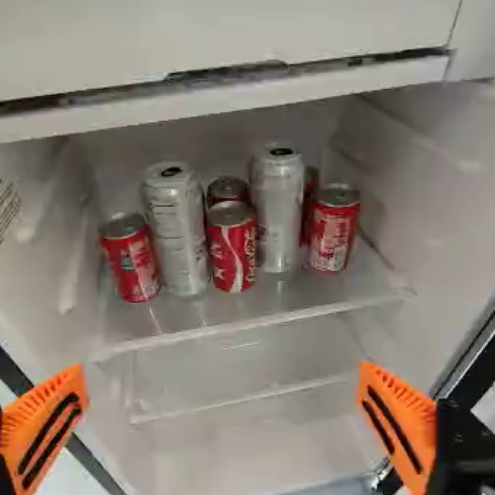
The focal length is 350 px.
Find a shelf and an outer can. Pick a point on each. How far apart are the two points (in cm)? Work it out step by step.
Shelf: pixel (251, 309), depth: about 42.9 cm
Outer can: pixel (130, 258), depth: about 40.1 cm
Offset across the image: about 15.4 cm
Depth offset = 42.9 - 40.1 = 2.8 cm
Total distance = sqrt(offset across the image^2 + depth offset^2) = sqrt(15.4^2 + 2.8^2) = 15.7 cm
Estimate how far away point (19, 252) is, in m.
0.276
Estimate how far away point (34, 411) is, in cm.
13.8
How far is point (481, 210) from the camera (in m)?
0.316
